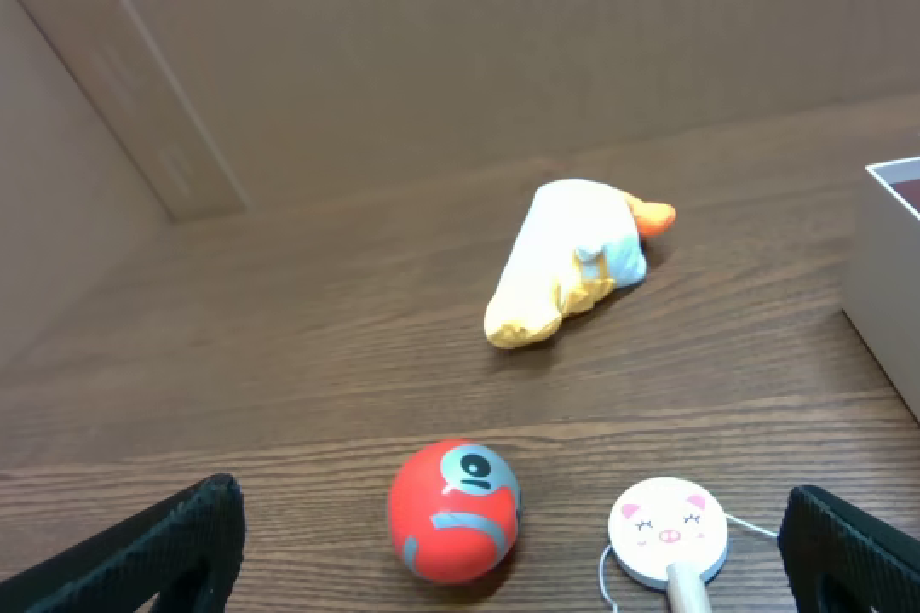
From this photo, how wide is the white-and-yellow plush duck @ (564, 257) (cm)? Answer: My estimate is 7.2 cm.
Of the white-and-yellow plush duck @ (564, 257) and the red ball @ (455, 509), which one is farther from the camera? Answer: My answer is the white-and-yellow plush duck.
How distant is the red ball @ (455, 509) from the small pig-face rattle drum @ (667, 528) (cm)? Answer: Straight line: 9.2 cm.
